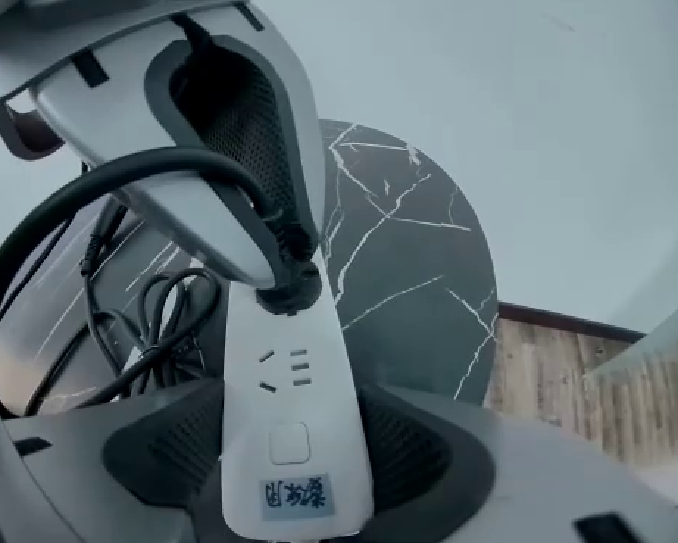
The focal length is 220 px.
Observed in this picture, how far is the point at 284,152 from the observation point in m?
0.072

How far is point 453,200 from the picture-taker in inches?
7.73

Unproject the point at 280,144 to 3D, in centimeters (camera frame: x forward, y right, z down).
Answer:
(7.1, -2.0, -4.6)

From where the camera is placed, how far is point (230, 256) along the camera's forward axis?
0.059 metres

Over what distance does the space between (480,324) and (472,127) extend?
52.5cm

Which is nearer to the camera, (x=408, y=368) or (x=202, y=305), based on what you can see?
(x=408, y=368)

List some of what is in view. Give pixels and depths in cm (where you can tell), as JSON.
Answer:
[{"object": "power strip", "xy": [284, 440], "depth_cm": 6.7}, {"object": "black plug", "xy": [290, 287]}, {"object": "cord", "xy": [46, 250]}]

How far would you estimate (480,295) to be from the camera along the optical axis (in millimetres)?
130

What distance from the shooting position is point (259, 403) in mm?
76

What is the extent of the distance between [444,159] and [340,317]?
1.811 feet

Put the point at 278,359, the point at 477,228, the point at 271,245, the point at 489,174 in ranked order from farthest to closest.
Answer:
the point at 489,174
the point at 477,228
the point at 278,359
the point at 271,245

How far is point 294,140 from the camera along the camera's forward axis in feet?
0.233

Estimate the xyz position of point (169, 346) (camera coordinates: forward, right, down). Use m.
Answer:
(0.107, -0.101, 0.047)

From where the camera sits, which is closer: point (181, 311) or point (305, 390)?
point (305, 390)

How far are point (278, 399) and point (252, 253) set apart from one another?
58mm

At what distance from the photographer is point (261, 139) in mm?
72

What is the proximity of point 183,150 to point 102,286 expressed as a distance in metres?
0.225

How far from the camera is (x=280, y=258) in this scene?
0.246 ft
